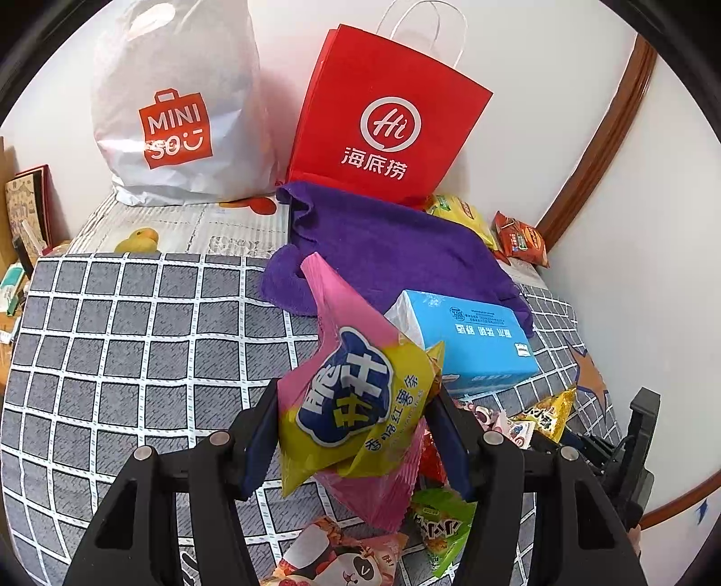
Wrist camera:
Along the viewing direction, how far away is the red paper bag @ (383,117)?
Looks like 29.9 cm.
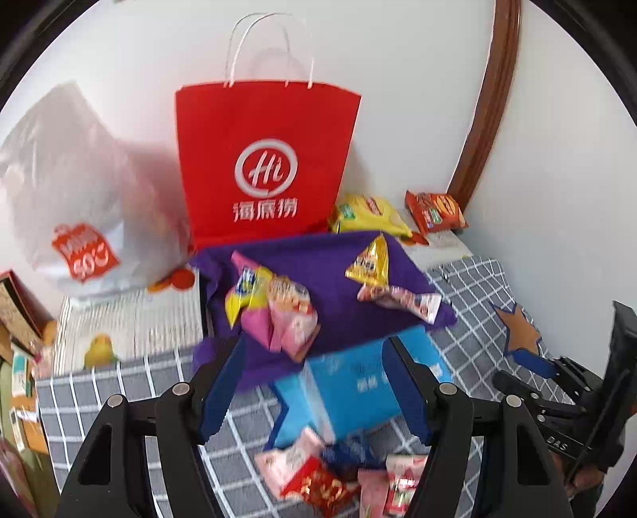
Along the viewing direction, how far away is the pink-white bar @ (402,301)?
Looks like 33.1 cm.
